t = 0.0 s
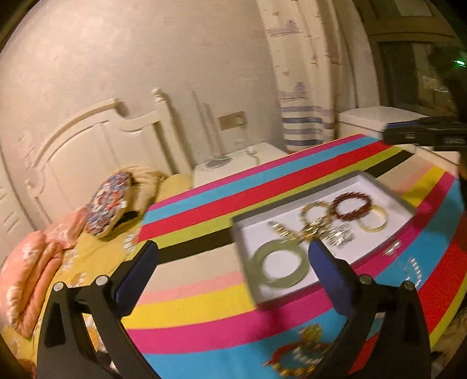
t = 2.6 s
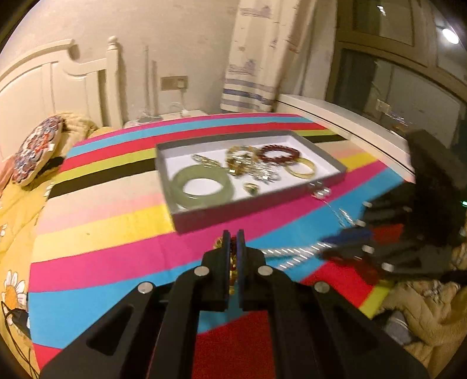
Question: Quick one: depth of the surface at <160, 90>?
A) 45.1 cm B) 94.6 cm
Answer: B

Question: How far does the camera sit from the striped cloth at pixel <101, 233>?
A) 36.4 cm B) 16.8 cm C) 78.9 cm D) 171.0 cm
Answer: B

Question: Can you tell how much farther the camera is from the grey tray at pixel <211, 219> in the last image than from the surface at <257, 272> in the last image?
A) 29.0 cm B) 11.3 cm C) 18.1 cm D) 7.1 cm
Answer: B

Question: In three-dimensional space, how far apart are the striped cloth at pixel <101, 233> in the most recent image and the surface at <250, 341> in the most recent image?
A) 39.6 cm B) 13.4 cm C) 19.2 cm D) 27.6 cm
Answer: C

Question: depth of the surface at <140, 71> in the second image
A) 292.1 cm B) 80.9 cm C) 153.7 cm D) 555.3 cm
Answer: B

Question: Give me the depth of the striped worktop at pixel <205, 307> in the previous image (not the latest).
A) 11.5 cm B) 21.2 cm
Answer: B

